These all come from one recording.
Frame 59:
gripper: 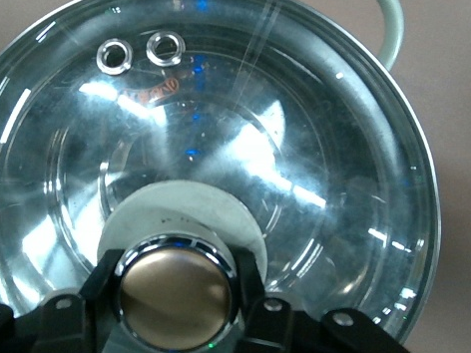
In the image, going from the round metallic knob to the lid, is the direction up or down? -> Up.
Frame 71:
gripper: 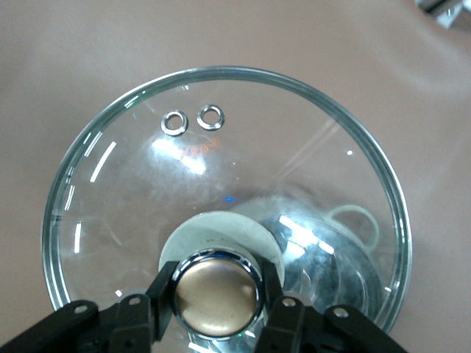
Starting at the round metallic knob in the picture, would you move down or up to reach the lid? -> Up.
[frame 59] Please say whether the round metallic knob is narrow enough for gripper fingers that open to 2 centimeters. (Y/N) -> N.
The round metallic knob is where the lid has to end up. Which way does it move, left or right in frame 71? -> Left.
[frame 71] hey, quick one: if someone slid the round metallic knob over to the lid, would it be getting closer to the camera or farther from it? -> Farther.
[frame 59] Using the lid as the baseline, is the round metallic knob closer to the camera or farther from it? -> Closer.
